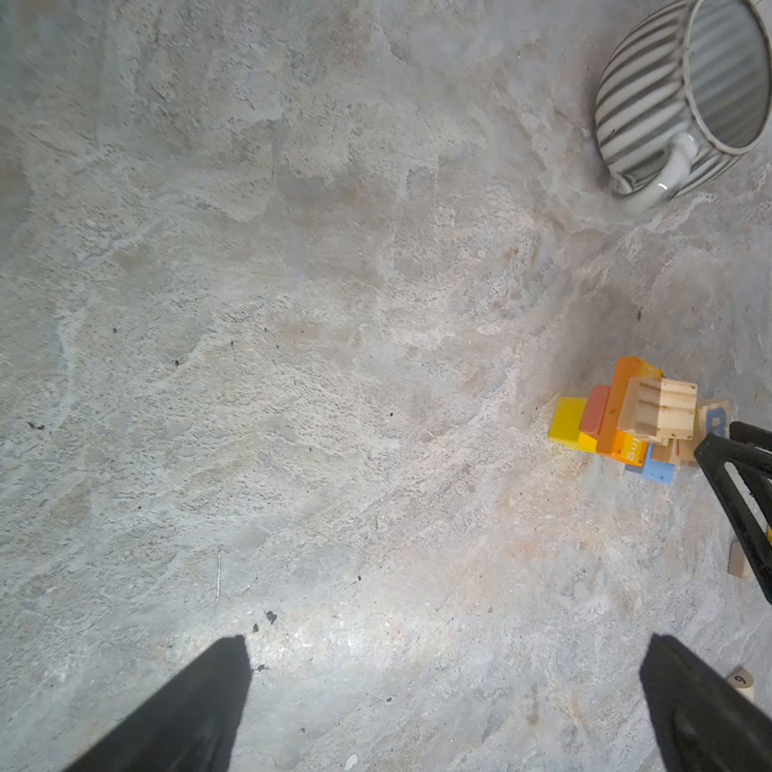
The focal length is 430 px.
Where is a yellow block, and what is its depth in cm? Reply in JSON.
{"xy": [564, 432], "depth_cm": 29.7}
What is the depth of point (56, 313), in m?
0.19
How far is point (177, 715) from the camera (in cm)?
7.0
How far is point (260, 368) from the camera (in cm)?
22.3
